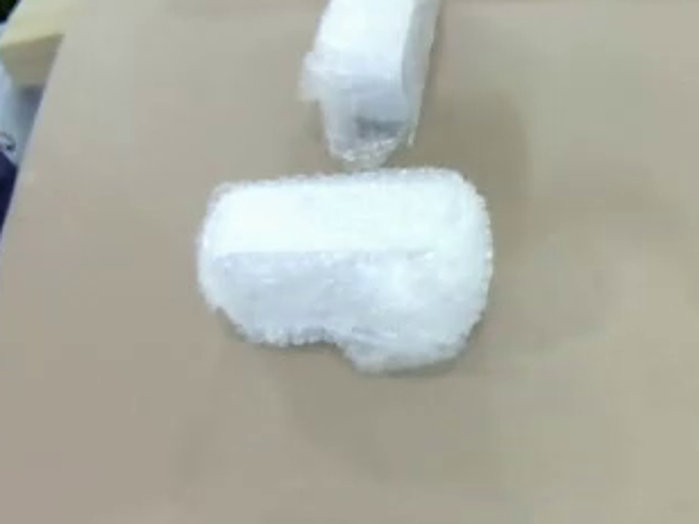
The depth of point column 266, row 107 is five hundred sixty-four millimetres.
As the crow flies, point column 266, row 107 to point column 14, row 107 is one thousand three hundred seventy-six millimetres.
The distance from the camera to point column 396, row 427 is four hundred forty-nine millimetres.
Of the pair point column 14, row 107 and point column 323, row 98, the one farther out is point column 14, row 107.
